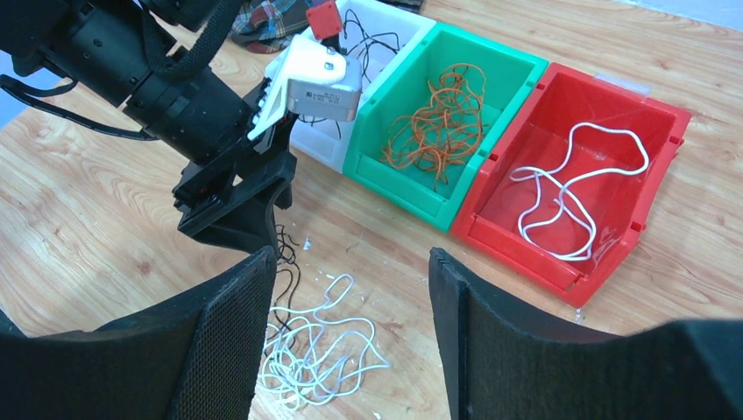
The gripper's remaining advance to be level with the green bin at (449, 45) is 295 millimetres.
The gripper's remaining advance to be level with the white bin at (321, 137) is 221 millimetres.
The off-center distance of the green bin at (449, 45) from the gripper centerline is 89 millimetres right.
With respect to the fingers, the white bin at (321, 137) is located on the left.
